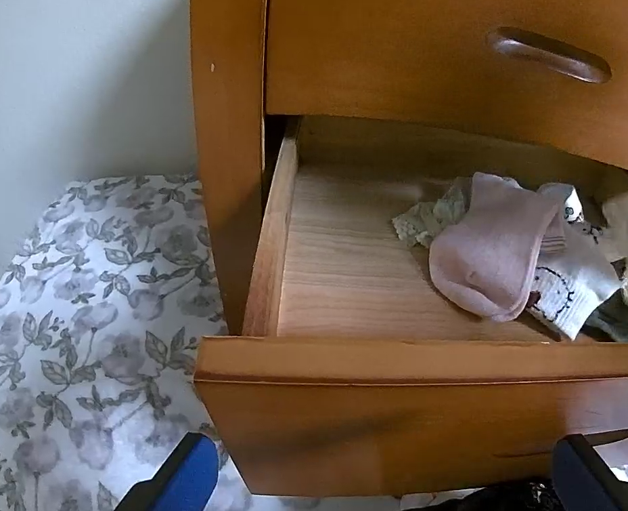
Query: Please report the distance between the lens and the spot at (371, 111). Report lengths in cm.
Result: 26.6
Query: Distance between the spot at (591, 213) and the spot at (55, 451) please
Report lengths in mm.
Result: 645
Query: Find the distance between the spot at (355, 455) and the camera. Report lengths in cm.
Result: 17.5
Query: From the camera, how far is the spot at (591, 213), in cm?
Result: 38.9
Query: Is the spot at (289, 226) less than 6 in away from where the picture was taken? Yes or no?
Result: No
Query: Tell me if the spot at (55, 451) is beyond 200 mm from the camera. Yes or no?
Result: Yes
